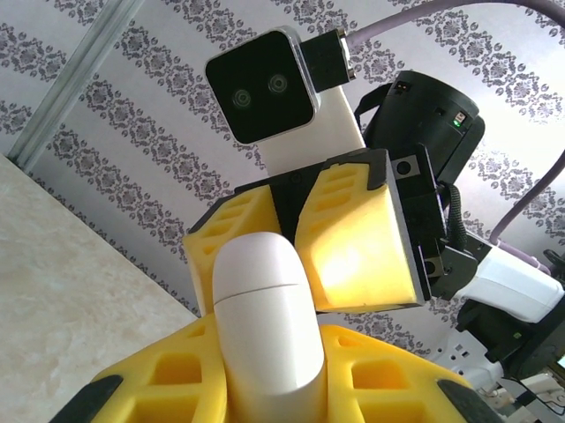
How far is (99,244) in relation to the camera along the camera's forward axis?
26.22 inches

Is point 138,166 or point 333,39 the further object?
point 138,166

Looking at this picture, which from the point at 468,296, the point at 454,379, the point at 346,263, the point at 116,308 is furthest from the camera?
the point at 116,308

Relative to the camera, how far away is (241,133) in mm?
167

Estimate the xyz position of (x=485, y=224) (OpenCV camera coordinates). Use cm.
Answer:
(42.0, 2.0, 69.4)

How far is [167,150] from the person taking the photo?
73.5 centimetres

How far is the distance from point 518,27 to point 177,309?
83.4cm

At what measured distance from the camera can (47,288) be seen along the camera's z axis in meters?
0.492

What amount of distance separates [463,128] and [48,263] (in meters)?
0.583

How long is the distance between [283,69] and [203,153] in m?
0.602

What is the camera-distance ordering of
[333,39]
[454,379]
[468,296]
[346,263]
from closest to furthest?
[454,379] → [346,263] → [333,39] → [468,296]

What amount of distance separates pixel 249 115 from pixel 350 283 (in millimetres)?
103

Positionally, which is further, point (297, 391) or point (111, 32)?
point (111, 32)

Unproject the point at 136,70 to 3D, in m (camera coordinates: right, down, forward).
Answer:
(-0.292, -0.301, 0.717)

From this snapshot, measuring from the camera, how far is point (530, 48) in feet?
2.107

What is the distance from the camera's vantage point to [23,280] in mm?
475

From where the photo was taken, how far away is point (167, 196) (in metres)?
0.748

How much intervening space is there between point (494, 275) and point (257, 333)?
1.039 ft

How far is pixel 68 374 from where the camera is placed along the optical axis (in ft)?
1.341

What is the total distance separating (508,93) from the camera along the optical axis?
65.6cm

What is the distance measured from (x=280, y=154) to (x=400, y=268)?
0.307 feet

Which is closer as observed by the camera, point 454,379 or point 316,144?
point 454,379

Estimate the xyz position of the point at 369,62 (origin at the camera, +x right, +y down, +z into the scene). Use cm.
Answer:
(18.0, -29.7, 67.1)
